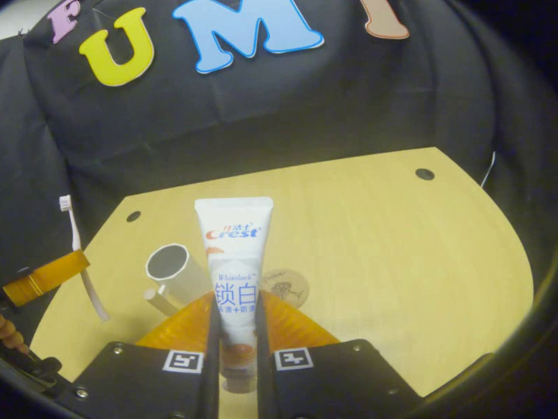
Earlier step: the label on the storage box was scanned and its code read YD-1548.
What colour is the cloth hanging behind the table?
The cloth behind the table is black.
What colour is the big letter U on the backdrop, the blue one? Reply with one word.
Yellow
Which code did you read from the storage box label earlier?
YD-1548
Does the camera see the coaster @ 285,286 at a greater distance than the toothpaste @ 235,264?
Yes.
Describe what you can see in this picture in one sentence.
My gripper is holding a white Crest tube over a light wooden table with a mug and a round coaster on it, while another gripper on the left holds a toothbrush, in front of a black backdrop with colourful letters.
